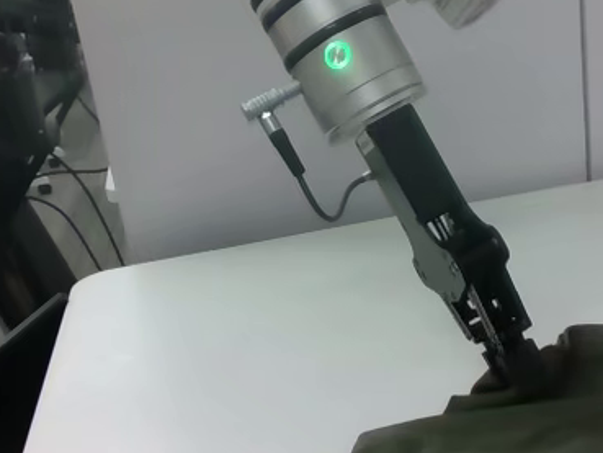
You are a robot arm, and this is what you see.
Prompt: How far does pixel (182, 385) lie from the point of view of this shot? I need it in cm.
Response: approximately 60 centimetres

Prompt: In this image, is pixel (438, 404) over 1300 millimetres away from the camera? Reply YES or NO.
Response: NO

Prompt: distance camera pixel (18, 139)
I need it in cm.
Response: approximately 160 centimetres

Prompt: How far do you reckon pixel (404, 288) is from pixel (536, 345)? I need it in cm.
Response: approximately 13 centimetres

